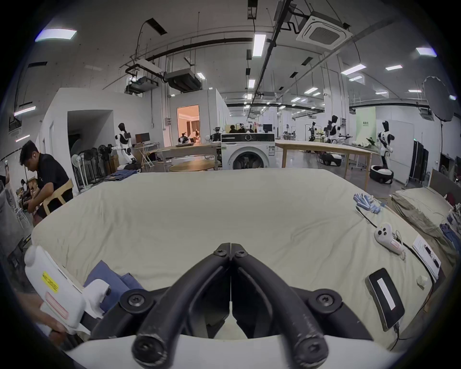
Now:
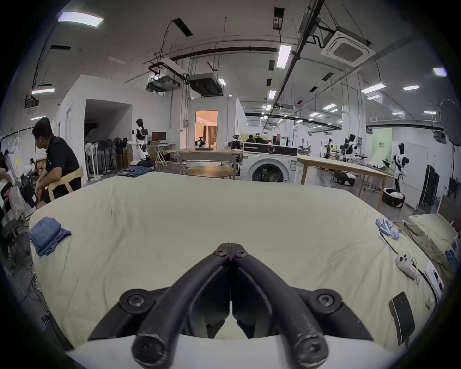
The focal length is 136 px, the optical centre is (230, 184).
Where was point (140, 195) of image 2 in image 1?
[125, 195]
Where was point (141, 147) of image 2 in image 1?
[126, 151]
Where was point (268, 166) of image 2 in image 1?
[248, 154]
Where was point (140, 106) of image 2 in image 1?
[120, 110]
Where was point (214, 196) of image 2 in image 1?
[190, 187]
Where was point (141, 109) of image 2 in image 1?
[122, 113]
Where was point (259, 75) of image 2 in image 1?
[237, 66]
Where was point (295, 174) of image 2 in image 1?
[275, 159]
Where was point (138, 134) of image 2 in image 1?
[121, 138]
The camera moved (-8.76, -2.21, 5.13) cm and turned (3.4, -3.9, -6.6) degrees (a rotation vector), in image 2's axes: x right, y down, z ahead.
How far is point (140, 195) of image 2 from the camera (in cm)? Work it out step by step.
Match in image 1: (125, 195)
Lens distortion: too large to triangulate
Depth by eye ≈ 60.8 cm
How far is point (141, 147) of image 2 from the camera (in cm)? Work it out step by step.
Match in image 1: (126, 151)
Lens distortion: too large to triangulate
Depth by eye ≈ 321.0 cm
